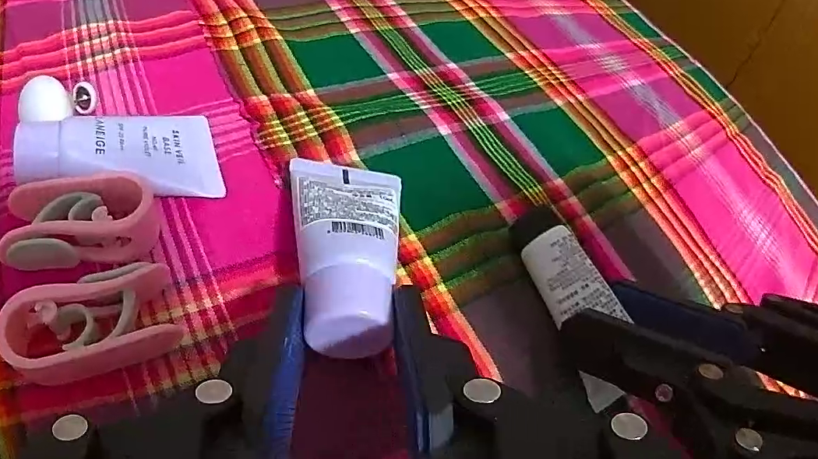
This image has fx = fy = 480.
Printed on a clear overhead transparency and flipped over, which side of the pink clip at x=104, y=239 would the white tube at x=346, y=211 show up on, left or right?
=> left
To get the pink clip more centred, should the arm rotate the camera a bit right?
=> no
